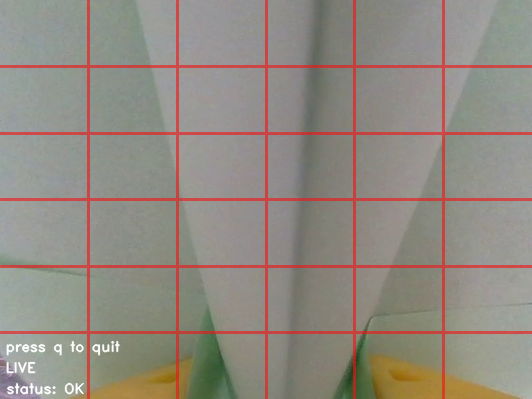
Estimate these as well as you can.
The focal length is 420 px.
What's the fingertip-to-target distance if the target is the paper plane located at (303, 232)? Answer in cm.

3.8

